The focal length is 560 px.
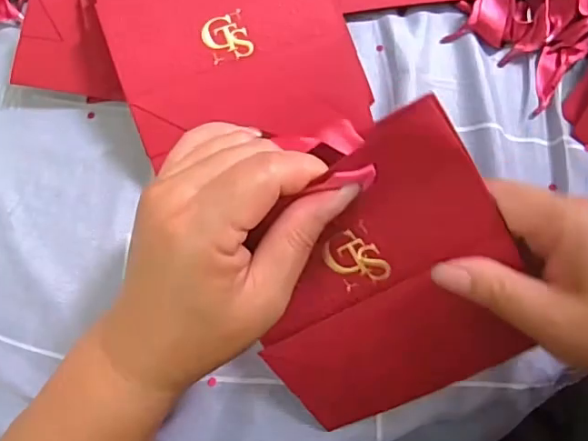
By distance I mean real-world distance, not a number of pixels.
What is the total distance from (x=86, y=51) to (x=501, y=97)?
28.5 centimetres

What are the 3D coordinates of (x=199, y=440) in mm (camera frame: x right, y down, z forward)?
(-54, 124, 298)

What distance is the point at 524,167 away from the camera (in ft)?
1.19

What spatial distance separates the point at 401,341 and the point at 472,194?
9.0 centimetres

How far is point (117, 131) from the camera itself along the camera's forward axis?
355mm

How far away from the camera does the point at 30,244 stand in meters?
0.33

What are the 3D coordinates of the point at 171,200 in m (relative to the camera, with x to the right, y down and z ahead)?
(-0.047, -0.008, 0.213)

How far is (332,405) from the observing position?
0.977 feet

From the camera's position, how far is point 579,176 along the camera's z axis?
363 millimetres

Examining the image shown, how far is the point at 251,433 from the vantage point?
302 millimetres

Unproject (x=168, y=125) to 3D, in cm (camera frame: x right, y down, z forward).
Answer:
(-7.4, -5.8, 32.7)

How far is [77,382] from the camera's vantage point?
0.24 metres

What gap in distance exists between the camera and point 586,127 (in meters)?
0.36

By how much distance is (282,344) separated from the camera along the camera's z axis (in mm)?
284
